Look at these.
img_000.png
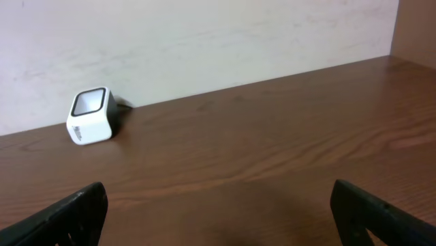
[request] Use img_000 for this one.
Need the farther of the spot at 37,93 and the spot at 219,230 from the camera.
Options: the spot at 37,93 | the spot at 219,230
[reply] the spot at 37,93
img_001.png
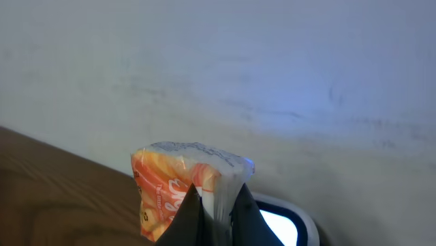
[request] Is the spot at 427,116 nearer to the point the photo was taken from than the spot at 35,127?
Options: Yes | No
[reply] Yes
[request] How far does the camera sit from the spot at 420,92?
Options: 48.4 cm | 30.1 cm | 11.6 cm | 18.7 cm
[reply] 11.6 cm
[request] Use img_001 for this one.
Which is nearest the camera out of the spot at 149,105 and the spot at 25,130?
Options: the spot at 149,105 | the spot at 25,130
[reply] the spot at 149,105
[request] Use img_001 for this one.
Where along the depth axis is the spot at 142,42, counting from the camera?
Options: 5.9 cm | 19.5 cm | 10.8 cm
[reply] 19.5 cm
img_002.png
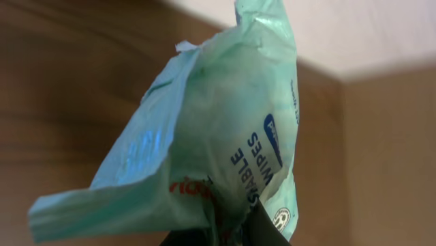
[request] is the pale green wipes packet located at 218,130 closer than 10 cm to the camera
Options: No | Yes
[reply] Yes
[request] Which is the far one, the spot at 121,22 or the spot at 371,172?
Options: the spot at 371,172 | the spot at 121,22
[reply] the spot at 371,172
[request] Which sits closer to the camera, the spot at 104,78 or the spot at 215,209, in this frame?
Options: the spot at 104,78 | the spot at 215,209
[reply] the spot at 215,209
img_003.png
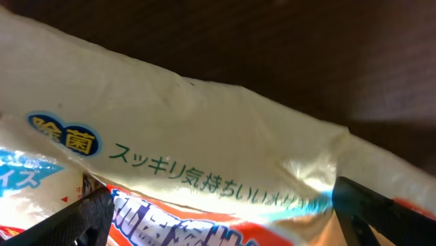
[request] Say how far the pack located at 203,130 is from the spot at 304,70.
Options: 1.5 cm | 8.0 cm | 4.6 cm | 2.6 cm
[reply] 4.6 cm
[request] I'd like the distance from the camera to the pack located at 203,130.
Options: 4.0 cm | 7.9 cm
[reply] 7.9 cm
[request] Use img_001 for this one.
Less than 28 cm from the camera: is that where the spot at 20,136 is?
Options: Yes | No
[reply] No
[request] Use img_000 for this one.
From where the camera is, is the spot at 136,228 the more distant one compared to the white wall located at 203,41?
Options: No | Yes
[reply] No
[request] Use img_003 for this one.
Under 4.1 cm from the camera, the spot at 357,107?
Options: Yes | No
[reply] No
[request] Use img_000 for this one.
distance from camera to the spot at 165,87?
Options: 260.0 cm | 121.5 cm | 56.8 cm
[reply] 56.8 cm
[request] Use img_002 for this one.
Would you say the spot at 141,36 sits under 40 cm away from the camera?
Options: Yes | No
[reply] Yes
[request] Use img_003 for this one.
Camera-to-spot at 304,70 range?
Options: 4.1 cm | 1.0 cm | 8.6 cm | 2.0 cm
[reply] 8.6 cm
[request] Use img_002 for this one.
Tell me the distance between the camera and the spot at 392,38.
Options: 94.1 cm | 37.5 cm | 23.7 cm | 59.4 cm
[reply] 37.5 cm
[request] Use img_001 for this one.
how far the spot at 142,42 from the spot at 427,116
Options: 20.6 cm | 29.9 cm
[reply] 20.6 cm
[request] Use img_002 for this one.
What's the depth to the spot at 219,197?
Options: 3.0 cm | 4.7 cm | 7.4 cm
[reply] 7.4 cm
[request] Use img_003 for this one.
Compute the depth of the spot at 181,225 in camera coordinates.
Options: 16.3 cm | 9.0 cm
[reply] 9.0 cm
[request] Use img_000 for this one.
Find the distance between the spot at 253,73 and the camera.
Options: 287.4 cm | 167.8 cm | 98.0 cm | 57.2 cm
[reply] 57.2 cm
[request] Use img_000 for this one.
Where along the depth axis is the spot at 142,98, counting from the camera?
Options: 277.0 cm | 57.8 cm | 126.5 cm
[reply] 57.8 cm
